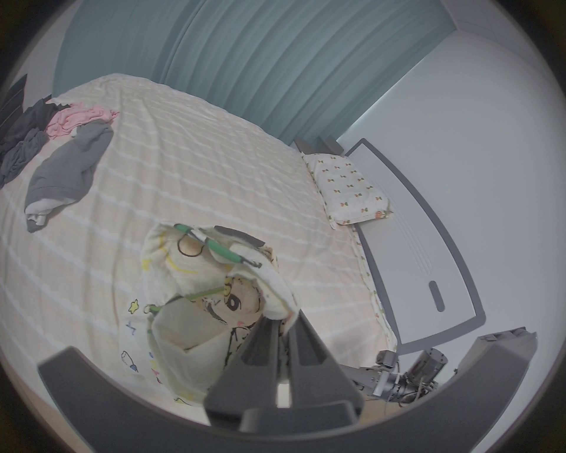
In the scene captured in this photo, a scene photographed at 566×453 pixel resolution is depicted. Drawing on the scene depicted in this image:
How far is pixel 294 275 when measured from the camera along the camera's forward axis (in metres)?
0.427

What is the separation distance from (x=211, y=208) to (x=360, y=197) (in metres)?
0.784

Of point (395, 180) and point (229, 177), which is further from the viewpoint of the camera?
point (395, 180)

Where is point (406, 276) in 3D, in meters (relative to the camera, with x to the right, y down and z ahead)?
(0.638, 0.252, 0.626)

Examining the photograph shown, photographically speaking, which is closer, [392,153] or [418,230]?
[418,230]

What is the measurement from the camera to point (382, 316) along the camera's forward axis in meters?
0.563

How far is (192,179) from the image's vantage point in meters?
0.393

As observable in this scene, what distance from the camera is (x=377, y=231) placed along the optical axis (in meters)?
0.846

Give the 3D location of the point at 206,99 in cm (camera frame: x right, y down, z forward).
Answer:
(-62.7, -105.9, 96.5)

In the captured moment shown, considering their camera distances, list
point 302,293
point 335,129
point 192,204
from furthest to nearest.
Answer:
point 335,129, point 302,293, point 192,204

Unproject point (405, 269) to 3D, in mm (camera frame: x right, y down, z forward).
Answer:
(641, 220, 642)

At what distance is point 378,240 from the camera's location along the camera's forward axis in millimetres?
824

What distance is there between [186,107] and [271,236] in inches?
32.62

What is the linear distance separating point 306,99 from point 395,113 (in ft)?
2.530

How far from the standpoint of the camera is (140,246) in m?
0.225

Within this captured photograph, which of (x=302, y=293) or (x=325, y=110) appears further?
(x=325, y=110)

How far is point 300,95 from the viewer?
3.507ft

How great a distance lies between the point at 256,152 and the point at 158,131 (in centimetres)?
45.8

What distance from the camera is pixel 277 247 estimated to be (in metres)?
0.449

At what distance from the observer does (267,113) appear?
1.172 meters

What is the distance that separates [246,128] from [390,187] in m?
0.992

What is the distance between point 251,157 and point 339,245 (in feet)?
1.904

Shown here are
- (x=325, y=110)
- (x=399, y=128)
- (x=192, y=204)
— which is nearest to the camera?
(x=192, y=204)
